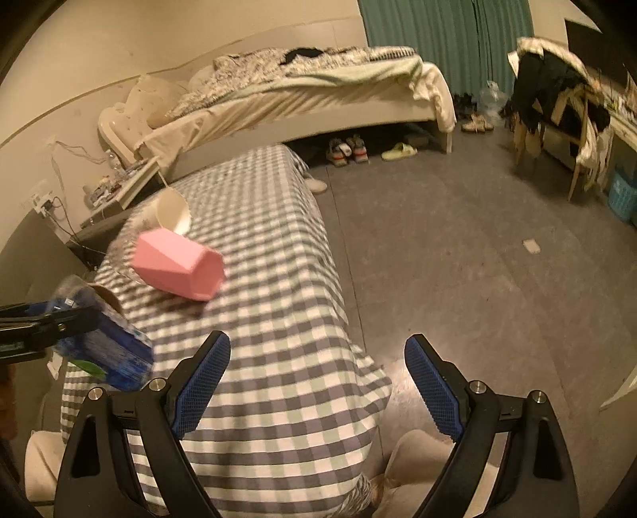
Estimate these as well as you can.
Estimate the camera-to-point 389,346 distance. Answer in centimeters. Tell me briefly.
67.7 centimetres from the camera.
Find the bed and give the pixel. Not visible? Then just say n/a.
318,87
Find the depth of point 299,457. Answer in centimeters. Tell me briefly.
Roughly 11.9 centimetres.
